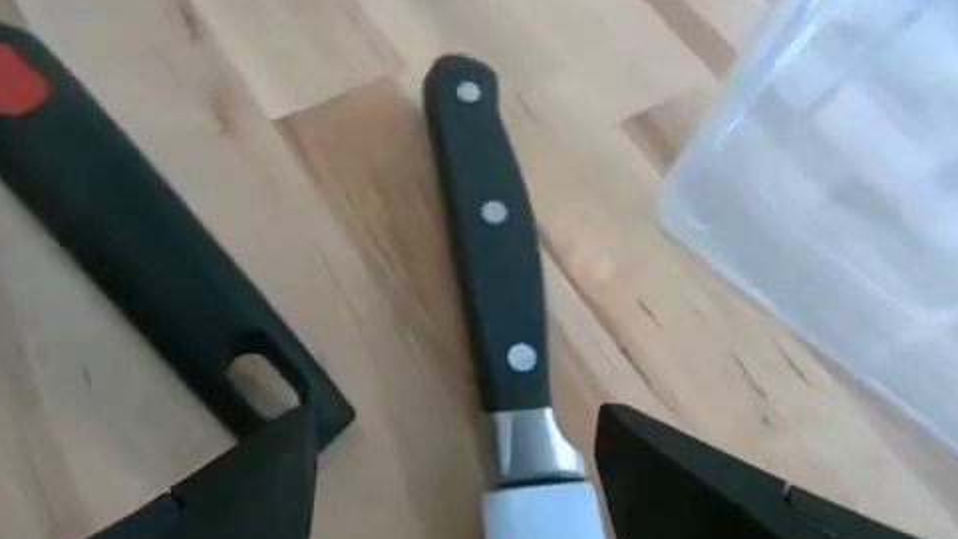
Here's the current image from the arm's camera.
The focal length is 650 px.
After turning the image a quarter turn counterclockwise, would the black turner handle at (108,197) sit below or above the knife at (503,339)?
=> below
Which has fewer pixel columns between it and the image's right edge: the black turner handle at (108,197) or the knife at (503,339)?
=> the knife
